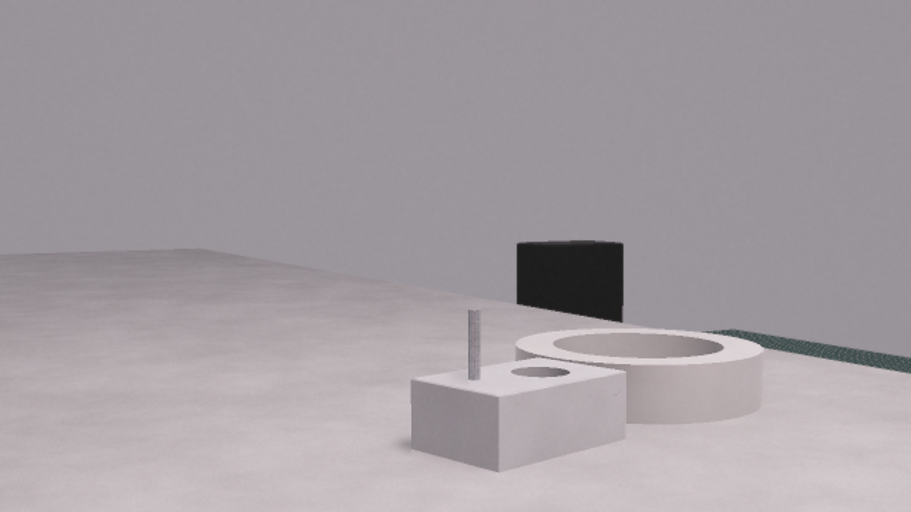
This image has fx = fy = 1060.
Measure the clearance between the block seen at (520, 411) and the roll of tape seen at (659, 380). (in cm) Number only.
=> 1.3
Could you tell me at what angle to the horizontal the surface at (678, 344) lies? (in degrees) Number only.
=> 90
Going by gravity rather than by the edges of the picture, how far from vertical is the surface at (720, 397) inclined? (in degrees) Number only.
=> 0
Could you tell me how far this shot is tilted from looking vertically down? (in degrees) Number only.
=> 86
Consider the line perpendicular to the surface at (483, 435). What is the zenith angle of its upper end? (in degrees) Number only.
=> 90
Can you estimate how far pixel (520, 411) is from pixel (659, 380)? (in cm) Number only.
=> 8.8
